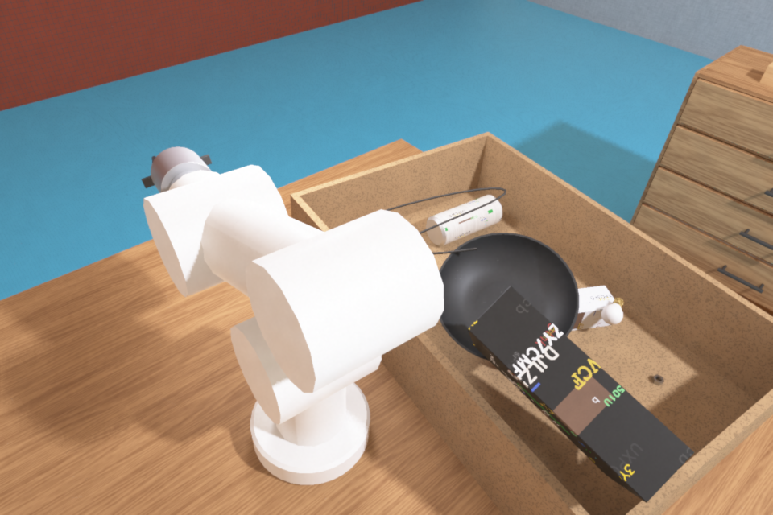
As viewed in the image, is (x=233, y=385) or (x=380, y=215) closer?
(x=380, y=215)

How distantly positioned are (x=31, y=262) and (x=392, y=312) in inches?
68.35

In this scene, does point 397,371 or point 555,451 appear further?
point 397,371

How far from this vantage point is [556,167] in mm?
2301

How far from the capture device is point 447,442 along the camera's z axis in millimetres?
660

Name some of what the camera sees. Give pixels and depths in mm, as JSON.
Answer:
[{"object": "can", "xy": [465, 222], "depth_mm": 919}, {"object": "bulb", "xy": [613, 312], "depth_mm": 760}]

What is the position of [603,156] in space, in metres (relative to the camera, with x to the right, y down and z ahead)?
(0.944, -0.440, 2.390)

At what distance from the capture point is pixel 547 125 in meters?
2.582

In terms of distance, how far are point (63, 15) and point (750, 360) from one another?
2.801 metres

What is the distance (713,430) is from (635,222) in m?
1.127

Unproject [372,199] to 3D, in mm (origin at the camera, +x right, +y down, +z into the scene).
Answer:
(-24, -98, 921)

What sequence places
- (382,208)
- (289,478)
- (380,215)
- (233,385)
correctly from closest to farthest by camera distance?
1. (380,215)
2. (289,478)
3. (233,385)
4. (382,208)

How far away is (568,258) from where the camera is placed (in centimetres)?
92.9

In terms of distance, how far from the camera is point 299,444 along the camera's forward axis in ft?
2.012

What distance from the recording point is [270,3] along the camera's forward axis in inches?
121.04

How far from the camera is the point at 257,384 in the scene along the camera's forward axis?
54.3 centimetres

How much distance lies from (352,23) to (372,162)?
8.782 feet

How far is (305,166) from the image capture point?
7.263 ft
